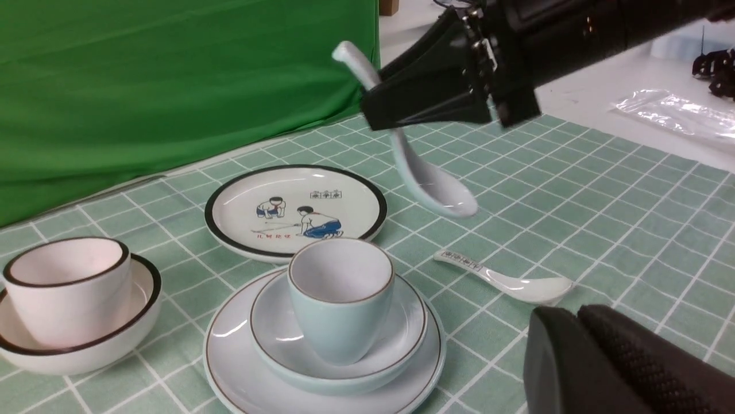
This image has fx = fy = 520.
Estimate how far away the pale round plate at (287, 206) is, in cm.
58.1
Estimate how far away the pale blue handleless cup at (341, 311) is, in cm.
38.0
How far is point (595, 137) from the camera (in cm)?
80.7
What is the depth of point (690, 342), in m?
0.436
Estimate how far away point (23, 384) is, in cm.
37.2
